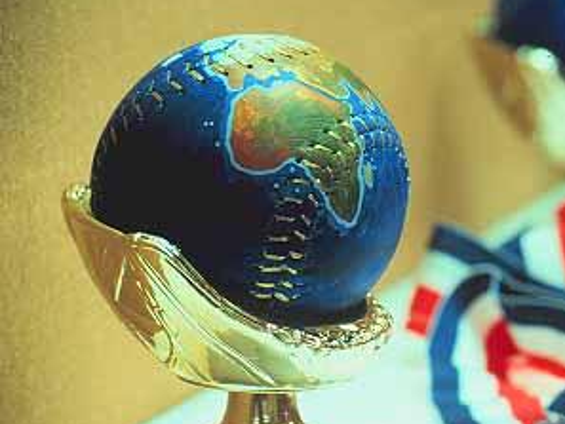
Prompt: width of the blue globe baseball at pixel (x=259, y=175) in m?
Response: 0.072 meters

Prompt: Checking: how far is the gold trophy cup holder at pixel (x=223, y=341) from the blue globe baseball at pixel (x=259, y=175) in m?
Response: 0.040 meters

